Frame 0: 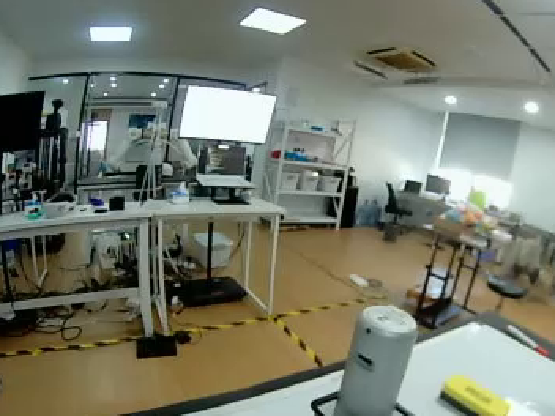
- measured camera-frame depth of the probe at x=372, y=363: 0.22 m
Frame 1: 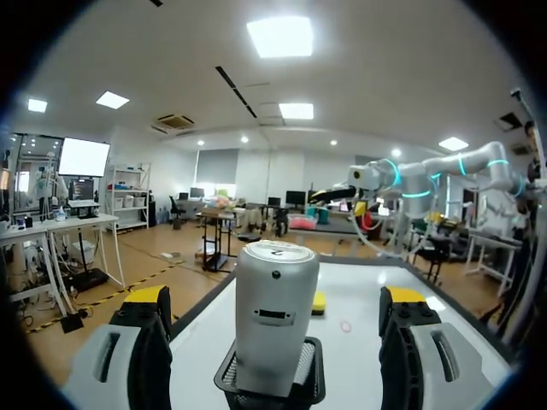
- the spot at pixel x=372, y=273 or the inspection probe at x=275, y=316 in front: the inspection probe at x=275, y=316
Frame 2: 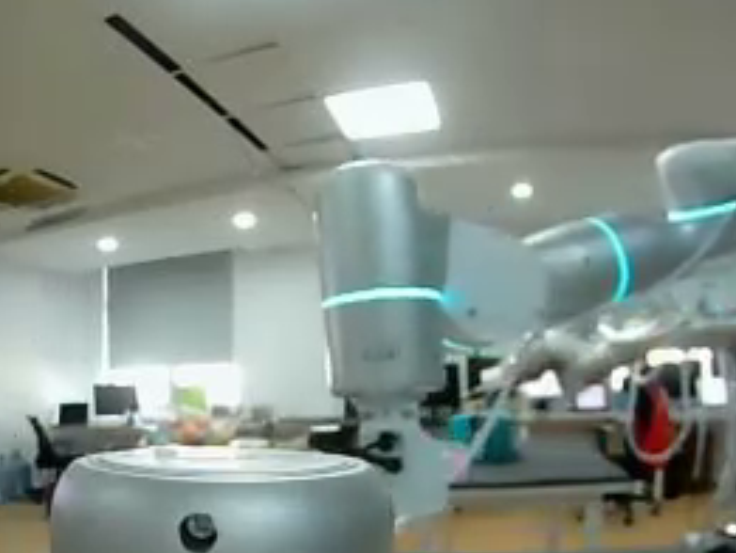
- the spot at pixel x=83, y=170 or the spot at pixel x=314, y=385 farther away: the spot at pixel x=314, y=385
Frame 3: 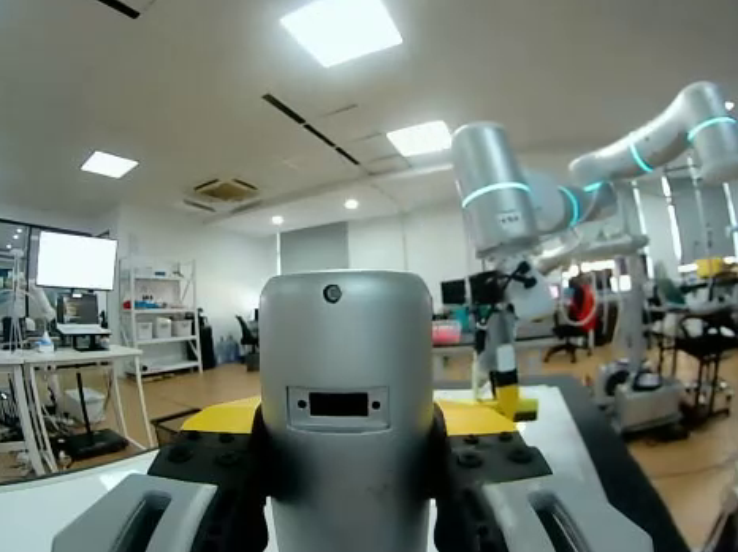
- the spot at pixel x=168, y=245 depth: 4.53 m
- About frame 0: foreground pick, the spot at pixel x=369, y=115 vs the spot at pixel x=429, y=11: the spot at pixel x=429, y=11
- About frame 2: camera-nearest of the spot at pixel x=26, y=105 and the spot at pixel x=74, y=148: the spot at pixel x=26, y=105
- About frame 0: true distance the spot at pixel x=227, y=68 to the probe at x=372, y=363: 5.94 m
